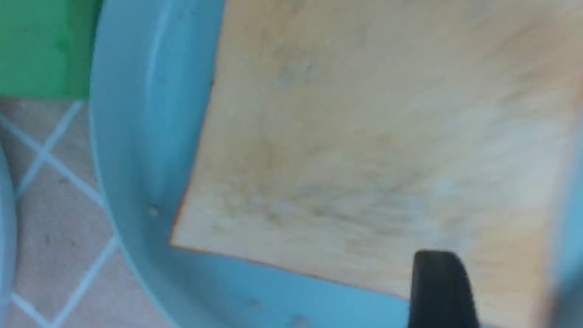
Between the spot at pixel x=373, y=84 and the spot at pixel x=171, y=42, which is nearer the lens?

The spot at pixel x=373, y=84.

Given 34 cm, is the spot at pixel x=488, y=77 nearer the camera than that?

Yes.

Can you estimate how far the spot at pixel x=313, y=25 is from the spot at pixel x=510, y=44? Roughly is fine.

Around 6 cm.

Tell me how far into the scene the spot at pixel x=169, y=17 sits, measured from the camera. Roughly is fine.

Around 22 cm.

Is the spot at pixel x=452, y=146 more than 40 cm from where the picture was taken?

No.

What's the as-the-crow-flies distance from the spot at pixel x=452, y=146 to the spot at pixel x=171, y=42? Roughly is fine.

Around 10 cm.

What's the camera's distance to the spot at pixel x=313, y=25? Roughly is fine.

Around 19 cm.

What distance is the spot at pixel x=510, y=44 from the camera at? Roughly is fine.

Around 18 cm.

